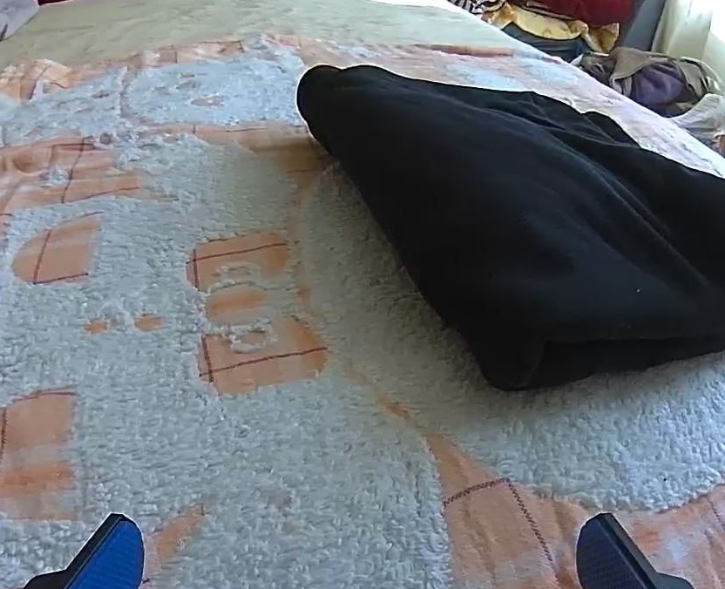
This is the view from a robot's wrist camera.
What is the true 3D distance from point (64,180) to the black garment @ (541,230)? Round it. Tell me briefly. Around 27 cm, point to point.
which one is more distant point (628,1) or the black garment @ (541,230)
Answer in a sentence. It would be point (628,1).
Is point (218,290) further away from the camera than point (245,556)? yep
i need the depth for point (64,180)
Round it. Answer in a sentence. I'd estimate 29 cm.
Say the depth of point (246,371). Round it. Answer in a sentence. I'd estimate 19 cm.
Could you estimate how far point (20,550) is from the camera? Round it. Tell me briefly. Around 12 cm.
